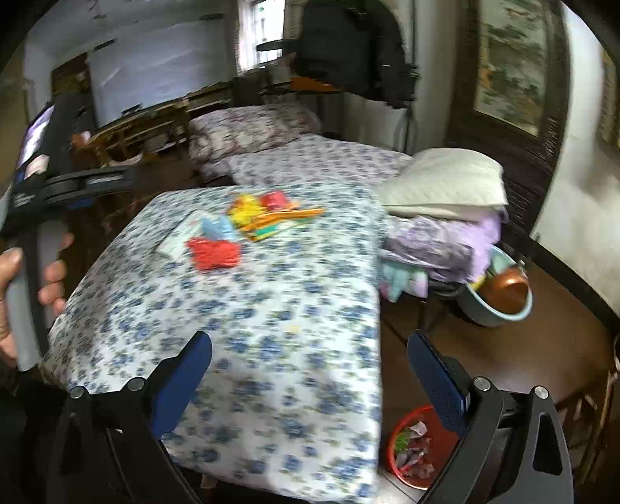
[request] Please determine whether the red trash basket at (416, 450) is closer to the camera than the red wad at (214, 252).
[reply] No.
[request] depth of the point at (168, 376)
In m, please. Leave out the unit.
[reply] 0.068
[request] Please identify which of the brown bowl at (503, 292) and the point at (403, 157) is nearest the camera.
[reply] brown bowl at (503, 292)
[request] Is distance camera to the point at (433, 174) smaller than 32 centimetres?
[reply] No.
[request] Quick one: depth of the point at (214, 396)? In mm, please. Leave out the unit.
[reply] 181
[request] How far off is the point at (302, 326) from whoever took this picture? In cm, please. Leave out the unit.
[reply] 23.9
